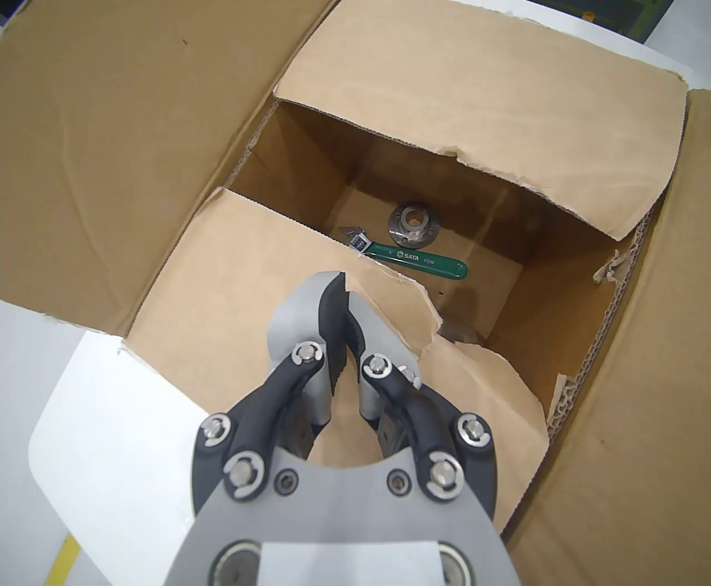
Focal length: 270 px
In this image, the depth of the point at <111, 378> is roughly 13.7in.
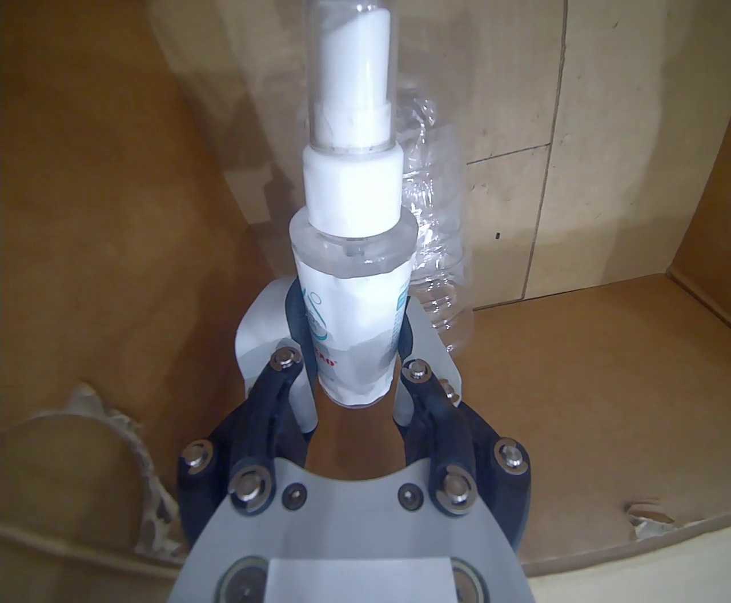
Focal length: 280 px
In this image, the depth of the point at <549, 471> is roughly 5.1in.
